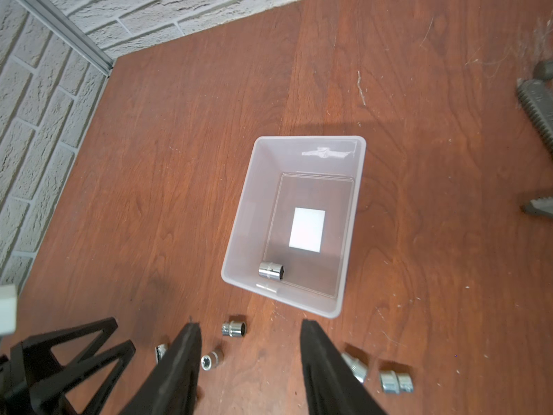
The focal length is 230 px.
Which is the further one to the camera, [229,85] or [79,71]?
[79,71]

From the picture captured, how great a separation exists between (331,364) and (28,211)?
773 millimetres

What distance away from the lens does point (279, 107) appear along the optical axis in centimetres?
35.5

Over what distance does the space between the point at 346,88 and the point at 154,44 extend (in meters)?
0.518

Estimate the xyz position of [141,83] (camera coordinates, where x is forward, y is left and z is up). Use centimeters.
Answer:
(52.3, 32.4, 27.8)

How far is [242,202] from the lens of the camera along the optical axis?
0.782ft

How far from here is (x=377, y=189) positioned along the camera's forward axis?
0.269 m

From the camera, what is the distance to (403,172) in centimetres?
26.6

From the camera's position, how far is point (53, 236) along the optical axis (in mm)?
475

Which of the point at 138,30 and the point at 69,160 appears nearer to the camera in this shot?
the point at 138,30

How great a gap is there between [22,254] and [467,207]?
85.9cm

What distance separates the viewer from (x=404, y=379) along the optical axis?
210 mm

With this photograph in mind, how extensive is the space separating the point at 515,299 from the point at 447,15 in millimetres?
304

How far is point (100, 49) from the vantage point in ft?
2.019

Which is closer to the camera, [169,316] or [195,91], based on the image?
[169,316]

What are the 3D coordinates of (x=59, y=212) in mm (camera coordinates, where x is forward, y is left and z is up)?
(491, 507, -12)

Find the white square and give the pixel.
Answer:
(306, 230)

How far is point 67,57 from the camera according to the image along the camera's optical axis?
0.570 metres

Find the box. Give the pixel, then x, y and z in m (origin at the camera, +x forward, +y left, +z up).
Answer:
(254, 215), at (0.262, 0.026, -0.008)
